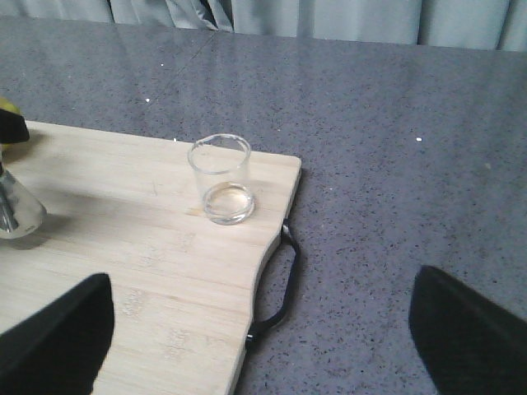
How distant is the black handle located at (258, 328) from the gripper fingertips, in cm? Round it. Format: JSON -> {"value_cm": 16}
